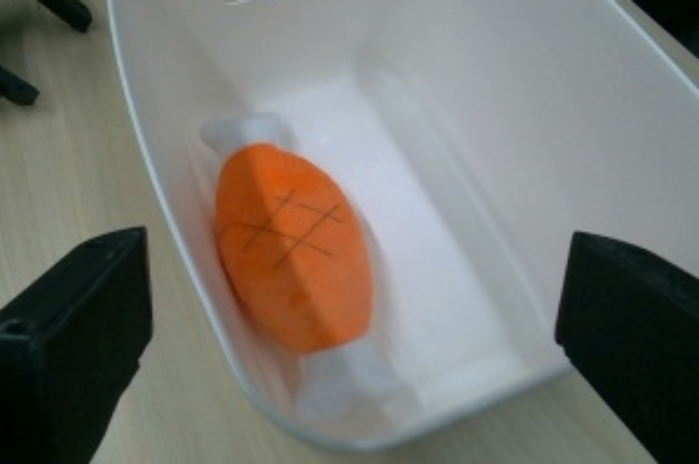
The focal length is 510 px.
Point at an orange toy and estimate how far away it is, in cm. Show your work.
Position in the image: (289, 233)
Opposite edges: (266, 143), (318, 350)
Apparent size = sqrt((318 - 266)**2 + (350 - 143)**2) = 213 px
Physical size ~ 12.2 cm
Depth = focal length * physical size / apparent size = 510 * 12.2 / 213 = 29.2 cm
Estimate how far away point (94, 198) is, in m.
0.339
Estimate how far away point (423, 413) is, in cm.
26.9
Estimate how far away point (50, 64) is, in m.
0.400
